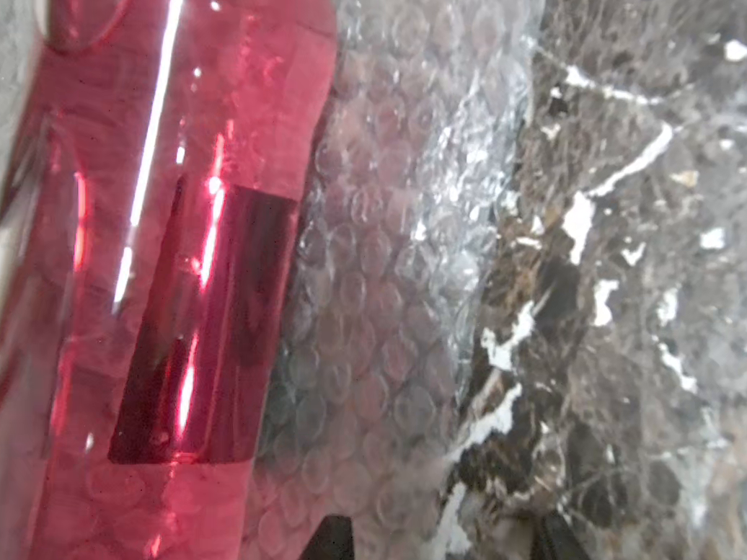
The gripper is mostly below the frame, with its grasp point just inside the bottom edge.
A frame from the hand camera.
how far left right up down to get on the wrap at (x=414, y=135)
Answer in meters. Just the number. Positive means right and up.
-0.007, 0.062
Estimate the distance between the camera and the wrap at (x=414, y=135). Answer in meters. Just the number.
0.113
